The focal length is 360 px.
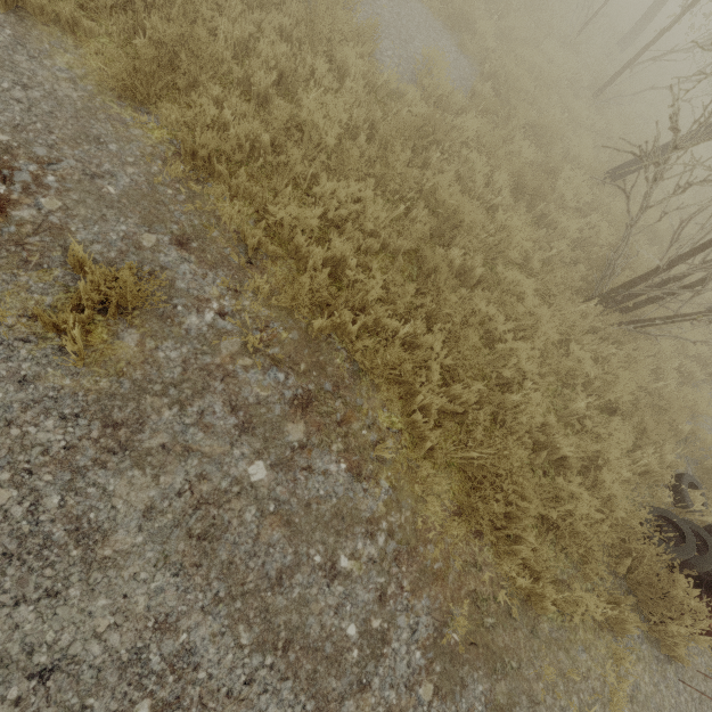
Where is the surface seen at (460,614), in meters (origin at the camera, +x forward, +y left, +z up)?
(3.34, -0.95, -2.35)

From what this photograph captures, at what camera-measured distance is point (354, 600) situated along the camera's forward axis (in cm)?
297

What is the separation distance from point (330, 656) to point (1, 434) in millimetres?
2762

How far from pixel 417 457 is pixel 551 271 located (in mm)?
3577

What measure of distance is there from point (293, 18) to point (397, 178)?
2.89 m

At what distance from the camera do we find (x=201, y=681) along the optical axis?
2.37 meters

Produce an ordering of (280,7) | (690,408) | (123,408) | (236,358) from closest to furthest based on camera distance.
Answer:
(123,408)
(236,358)
(280,7)
(690,408)

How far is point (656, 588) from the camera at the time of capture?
3931mm

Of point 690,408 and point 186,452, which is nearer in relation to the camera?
point 186,452

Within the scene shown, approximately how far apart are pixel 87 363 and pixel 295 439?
1687mm

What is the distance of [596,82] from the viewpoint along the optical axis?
1005cm

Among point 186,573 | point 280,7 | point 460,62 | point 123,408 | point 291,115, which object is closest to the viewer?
point 186,573

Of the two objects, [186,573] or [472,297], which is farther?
[472,297]

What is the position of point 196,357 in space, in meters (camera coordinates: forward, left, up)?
(3.05, 1.34, -0.01)

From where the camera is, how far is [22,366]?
8.20ft

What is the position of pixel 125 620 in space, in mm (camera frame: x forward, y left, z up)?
(2304, 1455, -1670)

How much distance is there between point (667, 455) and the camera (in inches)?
201

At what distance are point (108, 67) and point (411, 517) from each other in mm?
5361

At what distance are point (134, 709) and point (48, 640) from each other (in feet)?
2.16

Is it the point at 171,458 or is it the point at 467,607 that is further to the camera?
the point at 467,607

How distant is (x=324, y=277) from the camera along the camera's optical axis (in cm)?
356

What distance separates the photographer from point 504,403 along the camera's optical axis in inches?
168

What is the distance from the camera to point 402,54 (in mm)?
6489
